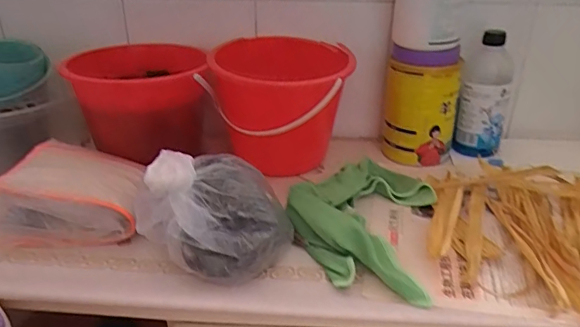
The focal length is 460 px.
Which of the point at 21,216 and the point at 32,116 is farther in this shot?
the point at 32,116

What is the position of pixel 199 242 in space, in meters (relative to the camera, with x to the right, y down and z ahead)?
(-0.084, 0.073, 0.426)

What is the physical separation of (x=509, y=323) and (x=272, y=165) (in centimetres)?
33.1

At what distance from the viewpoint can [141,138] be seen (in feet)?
2.18

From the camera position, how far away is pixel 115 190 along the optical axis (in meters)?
0.52

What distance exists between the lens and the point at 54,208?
1.560 feet

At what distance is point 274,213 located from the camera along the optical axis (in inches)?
17.77

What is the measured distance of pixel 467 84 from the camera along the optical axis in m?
0.65

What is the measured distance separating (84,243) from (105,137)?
0.20 meters

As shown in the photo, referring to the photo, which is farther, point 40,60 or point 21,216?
point 40,60

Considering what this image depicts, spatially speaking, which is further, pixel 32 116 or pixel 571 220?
pixel 32 116

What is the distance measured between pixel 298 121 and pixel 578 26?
45.6 cm

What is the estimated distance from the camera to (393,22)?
25.89 inches

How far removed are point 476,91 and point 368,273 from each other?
33.1 cm

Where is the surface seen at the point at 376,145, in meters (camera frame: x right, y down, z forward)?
(0.136, -0.028, 0.726)

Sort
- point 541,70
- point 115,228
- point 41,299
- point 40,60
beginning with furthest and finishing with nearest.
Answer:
point 541,70 > point 40,60 > point 115,228 > point 41,299

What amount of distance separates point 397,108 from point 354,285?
0.30m

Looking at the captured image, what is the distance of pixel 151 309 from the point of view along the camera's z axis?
42.9 centimetres

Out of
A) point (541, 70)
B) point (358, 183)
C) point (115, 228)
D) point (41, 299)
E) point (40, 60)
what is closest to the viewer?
point (41, 299)

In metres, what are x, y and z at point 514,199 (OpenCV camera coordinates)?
(0.261, 0.041, 0.534)

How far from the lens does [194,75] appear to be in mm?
566

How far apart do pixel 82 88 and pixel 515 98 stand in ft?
2.04

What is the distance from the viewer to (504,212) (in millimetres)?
517
